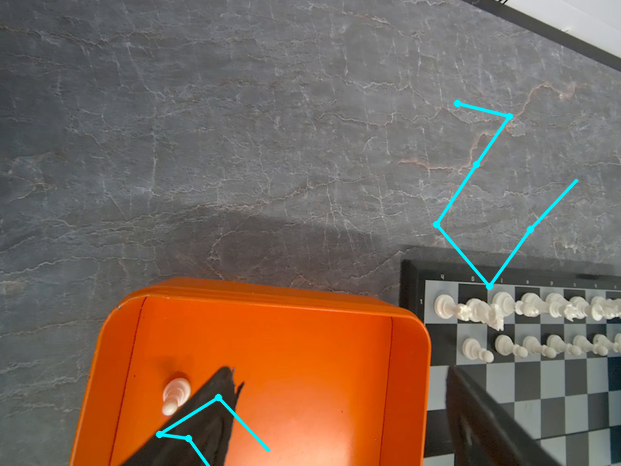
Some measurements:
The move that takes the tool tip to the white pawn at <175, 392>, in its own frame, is 10.3 centimeters left, 8.1 centimeters down and 5.2 centimeters forward.
